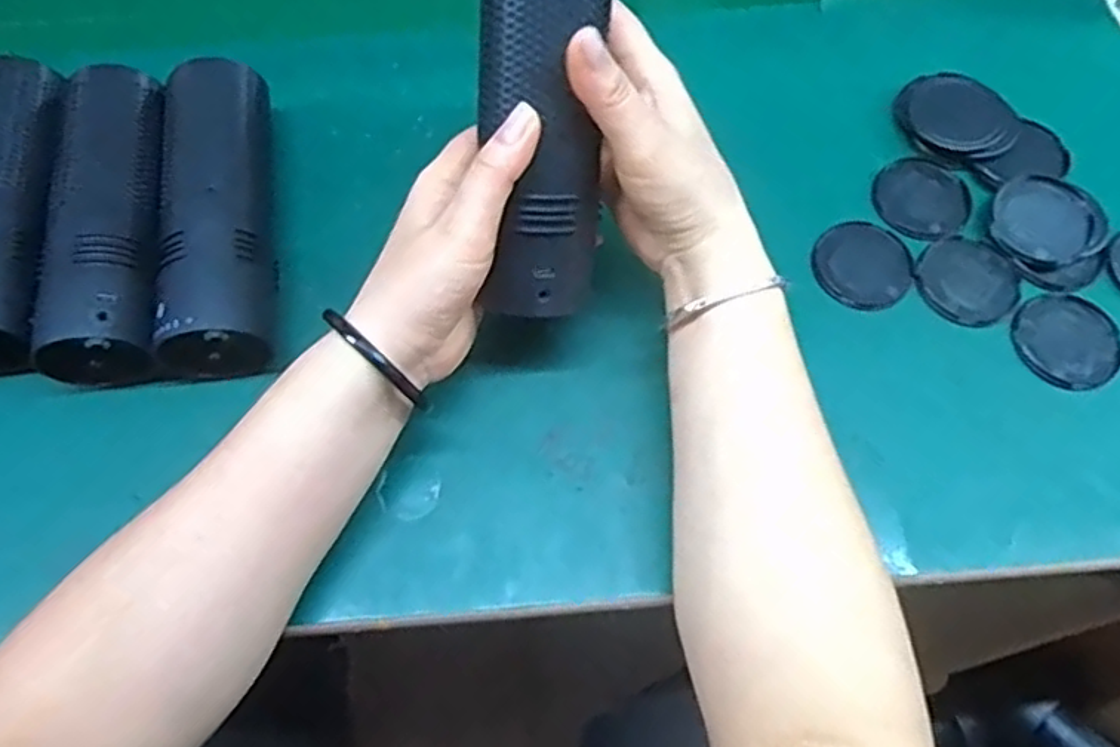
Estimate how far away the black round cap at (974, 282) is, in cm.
44.4
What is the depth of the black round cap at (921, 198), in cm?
46.6
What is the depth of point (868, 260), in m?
0.446
